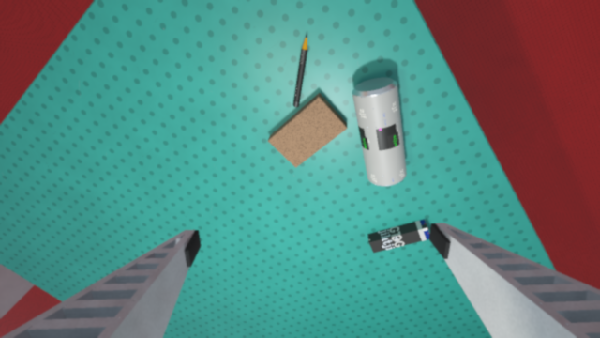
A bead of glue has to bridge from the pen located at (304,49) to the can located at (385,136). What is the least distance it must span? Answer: 64 mm
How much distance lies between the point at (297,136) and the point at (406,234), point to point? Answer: 237 mm
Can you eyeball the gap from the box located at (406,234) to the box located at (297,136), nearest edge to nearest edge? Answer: 181 mm
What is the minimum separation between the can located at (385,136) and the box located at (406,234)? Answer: 113 mm
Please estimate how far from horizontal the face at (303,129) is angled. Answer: 0 deg
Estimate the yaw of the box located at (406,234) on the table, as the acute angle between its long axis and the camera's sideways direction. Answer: 25 deg
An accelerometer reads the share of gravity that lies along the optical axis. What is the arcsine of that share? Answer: 58 deg
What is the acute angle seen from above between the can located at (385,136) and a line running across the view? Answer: 75 deg
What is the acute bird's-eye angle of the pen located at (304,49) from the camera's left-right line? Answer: 81 deg
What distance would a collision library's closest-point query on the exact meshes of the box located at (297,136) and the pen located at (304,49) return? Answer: 5 mm
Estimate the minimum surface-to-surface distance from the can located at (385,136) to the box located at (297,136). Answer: 15 mm
